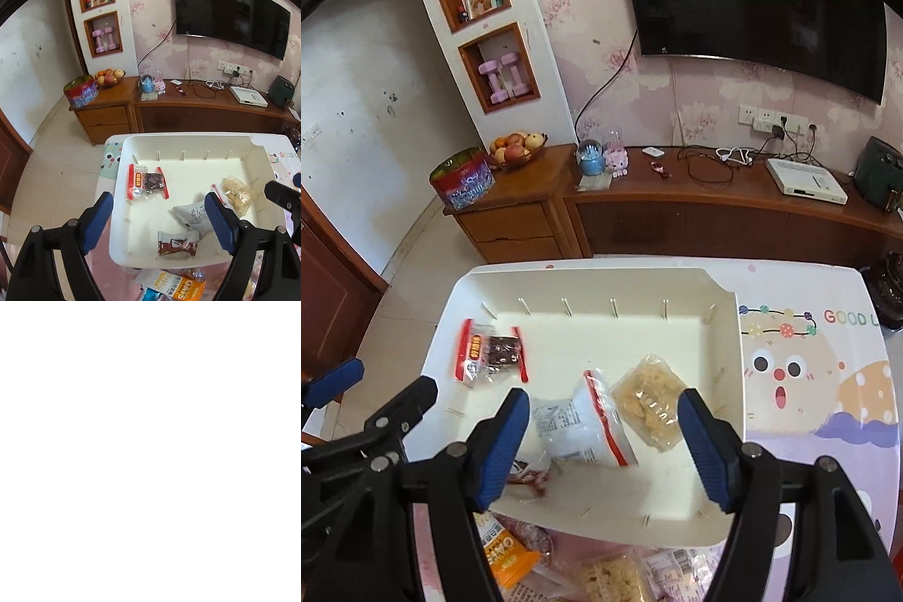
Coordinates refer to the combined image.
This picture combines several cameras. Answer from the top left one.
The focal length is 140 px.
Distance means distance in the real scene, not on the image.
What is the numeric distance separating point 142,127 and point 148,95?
298mm

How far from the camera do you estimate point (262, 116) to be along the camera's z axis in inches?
37.11

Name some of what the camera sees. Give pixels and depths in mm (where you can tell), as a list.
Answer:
- orange pack [187,291]
- white tray [121,185]: 250 mm
- brown-and-white wrapper [176,245]: 218 mm
- red-edged dark snack pack [148,182]: 300 mm
- wooden cabinet [204,111]: 1037 mm
- white pack [193,213]: 220 mm

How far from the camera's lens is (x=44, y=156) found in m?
1.329

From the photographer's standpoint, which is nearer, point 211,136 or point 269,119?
point 211,136

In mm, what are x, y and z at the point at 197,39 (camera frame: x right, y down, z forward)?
(379, -939, 875)

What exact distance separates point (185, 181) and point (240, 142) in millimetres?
162

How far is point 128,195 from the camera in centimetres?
28.2

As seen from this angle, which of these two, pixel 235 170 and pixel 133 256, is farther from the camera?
pixel 235 170

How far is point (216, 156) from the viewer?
0.331 metres

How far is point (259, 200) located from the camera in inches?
9.46

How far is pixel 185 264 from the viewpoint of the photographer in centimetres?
15.1

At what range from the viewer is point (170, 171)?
33.5 centimetres

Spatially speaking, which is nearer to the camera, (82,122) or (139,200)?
(139,200)

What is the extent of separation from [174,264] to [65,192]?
1.190m

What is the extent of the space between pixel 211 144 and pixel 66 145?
59.38 inches

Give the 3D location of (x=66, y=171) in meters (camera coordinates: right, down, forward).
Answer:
(-0.798, 0.184, 1.174)

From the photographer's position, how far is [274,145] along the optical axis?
1.132 ft
